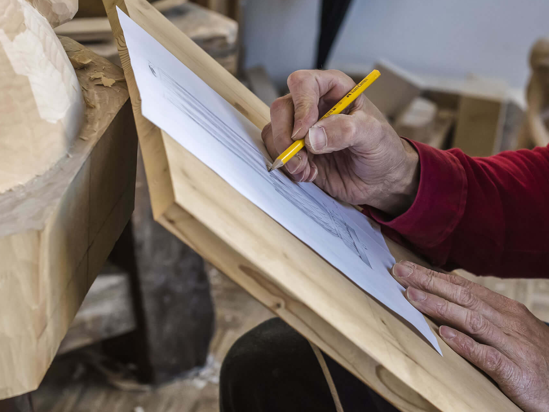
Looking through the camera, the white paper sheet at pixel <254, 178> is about 68.9 centimetres away.
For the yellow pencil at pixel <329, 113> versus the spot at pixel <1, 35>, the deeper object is the yellow pencil at pixel <329, 113>.
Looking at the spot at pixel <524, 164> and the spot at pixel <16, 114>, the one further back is the spot at pixel <524, 164>.
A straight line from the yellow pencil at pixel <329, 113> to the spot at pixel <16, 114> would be 26.0 centimetres long.
